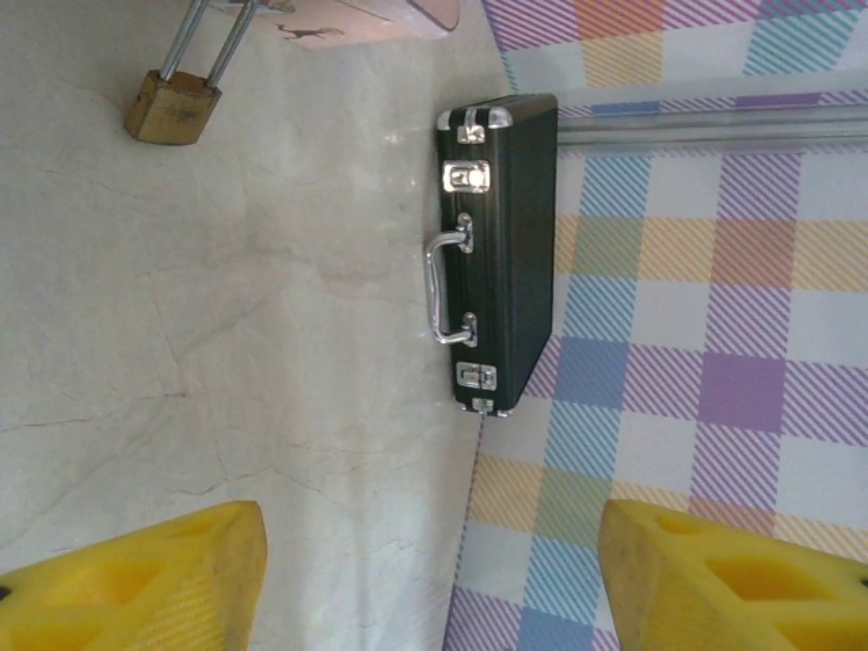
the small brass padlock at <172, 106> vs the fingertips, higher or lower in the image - Higher.
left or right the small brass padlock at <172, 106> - Left.
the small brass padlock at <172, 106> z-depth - 19.7 centimetres.
